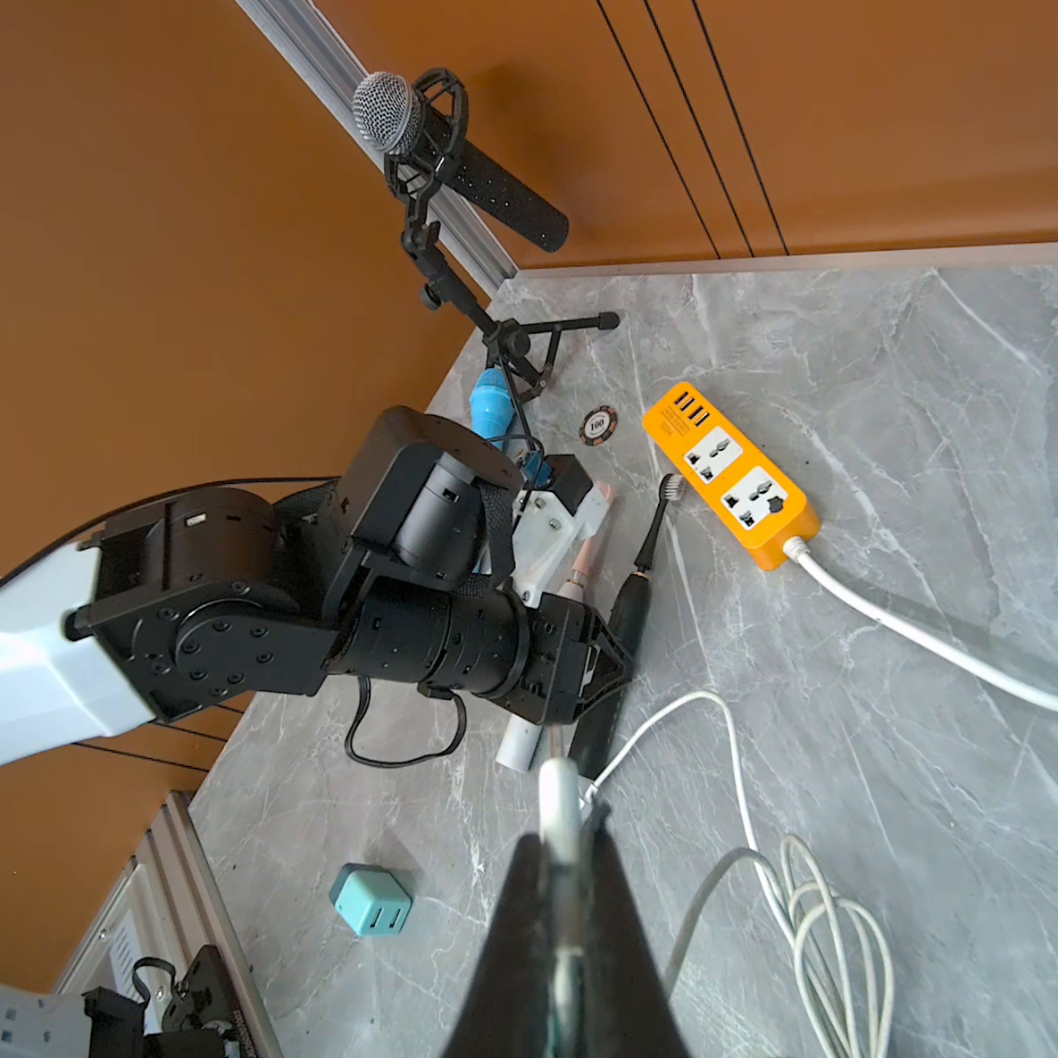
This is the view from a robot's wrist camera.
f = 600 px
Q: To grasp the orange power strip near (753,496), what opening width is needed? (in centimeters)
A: 4.9
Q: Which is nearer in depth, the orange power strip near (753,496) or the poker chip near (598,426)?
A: orange power strip
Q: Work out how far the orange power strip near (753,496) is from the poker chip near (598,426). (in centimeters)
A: 19.8
